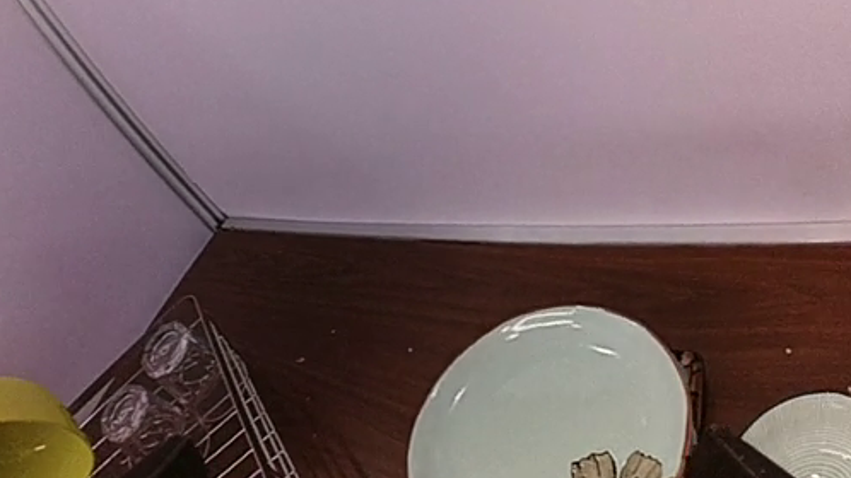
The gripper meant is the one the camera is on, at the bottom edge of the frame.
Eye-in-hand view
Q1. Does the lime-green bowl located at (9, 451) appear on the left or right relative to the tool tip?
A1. left

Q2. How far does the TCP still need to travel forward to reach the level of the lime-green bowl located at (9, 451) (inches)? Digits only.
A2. 3.9

